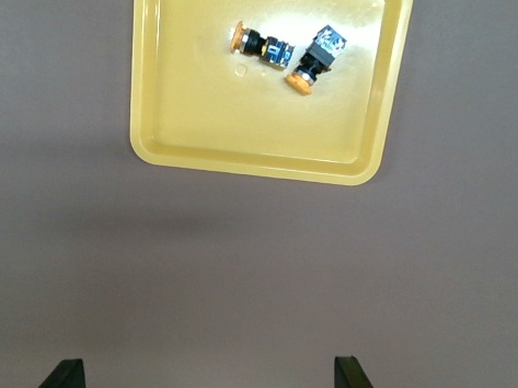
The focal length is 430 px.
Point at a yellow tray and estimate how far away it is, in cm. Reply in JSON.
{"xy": [159, 78], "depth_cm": 56.1}
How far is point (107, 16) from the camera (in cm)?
54.0
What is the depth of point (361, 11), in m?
0.53
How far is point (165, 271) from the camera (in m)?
0.64
